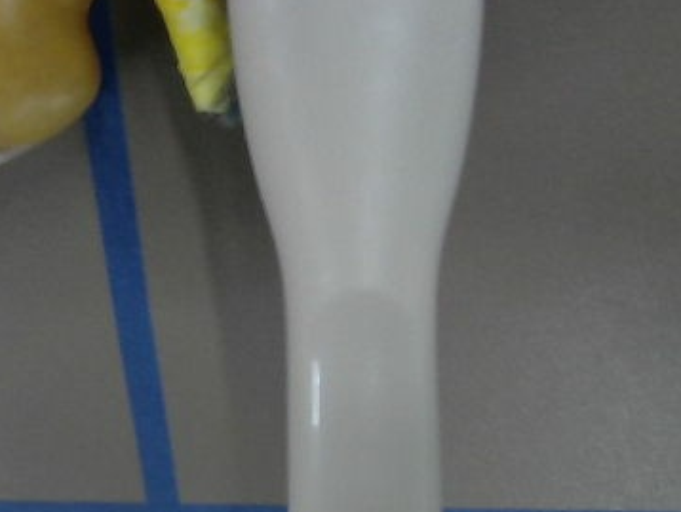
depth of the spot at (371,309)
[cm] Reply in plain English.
Seen from the camera, the spot at (371,309) lies at a depth of 11.9 centimeters.
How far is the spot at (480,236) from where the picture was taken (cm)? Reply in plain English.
From where the picture was taken, the spot at (480,236) is about 21.4 centimeters away.
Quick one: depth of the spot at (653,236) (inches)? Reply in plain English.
Measured from the camera, the spot at (653,236) is 8.3 inches away.
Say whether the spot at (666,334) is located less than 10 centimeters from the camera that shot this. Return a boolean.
false
